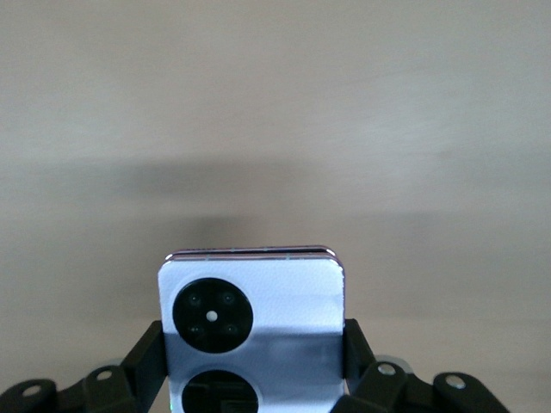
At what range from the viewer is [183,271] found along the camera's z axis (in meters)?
0.128

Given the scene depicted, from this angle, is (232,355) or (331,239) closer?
(232,355)

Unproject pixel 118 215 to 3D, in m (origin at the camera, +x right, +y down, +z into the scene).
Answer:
(-0.138, 0.007, 0.287)

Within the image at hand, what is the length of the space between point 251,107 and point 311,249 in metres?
0.168

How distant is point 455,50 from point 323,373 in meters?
0.251

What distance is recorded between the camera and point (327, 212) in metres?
0.277

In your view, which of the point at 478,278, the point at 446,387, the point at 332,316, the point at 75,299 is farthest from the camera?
the point at 75,299

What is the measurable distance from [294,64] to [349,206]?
122 mm

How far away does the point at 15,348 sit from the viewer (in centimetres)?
30.9

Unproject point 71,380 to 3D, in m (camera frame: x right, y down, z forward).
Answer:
(-0.195, 0.163, 0.311)

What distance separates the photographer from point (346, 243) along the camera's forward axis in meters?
0.280

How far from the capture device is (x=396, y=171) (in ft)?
0.881

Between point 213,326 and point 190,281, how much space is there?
0.064 ft

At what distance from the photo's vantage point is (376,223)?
0.276 metres

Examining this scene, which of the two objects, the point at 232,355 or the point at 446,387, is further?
the point at 232,355

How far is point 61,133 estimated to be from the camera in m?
0.279

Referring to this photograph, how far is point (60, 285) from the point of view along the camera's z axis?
11.75 inches

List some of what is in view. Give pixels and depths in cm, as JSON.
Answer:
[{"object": "phone", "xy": [254, 330], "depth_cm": 12.9}]
